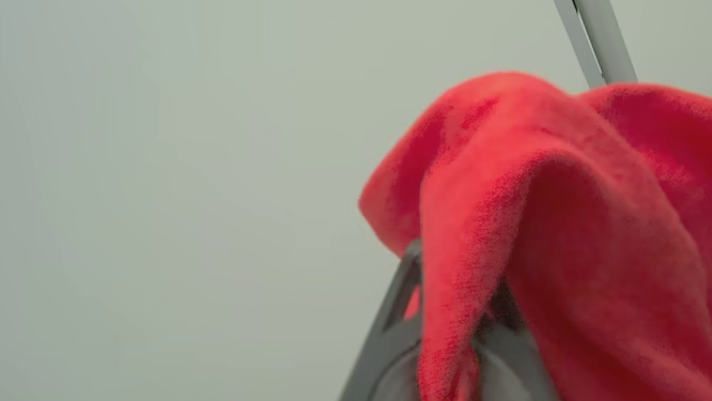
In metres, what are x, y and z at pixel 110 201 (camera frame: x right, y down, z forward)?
(-0.209, 0.003, 0.481)

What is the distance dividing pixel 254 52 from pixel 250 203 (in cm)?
14.0

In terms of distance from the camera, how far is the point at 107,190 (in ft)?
1.572

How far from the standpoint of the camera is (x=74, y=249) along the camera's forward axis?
47.3cm

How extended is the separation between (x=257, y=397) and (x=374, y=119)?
31.5cm

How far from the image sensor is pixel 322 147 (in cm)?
54.5

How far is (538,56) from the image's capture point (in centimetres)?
63.3

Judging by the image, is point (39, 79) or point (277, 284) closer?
point (39, 79)

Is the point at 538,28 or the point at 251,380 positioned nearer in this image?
the point at 251,380

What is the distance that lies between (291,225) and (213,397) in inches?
7.43

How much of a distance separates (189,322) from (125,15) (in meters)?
0.273

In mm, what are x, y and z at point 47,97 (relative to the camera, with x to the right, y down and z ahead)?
(-244, -81, 458)

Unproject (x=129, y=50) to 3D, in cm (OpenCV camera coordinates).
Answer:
(-18.7, -12.4, 47.8)

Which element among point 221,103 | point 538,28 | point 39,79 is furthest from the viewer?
point 538,28

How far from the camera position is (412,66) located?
0.575 metres

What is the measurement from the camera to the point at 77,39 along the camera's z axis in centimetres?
46.3

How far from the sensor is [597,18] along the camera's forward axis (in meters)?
0.655

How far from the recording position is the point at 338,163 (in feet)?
1.809

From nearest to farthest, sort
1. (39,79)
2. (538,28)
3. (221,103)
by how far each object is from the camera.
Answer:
(39,79) → (221,103) → (538,28)

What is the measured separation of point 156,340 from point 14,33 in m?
0.275

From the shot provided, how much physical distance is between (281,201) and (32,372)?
0.263 meters

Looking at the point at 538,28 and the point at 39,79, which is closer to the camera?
the point at 39,79

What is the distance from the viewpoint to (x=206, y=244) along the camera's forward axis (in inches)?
20.14
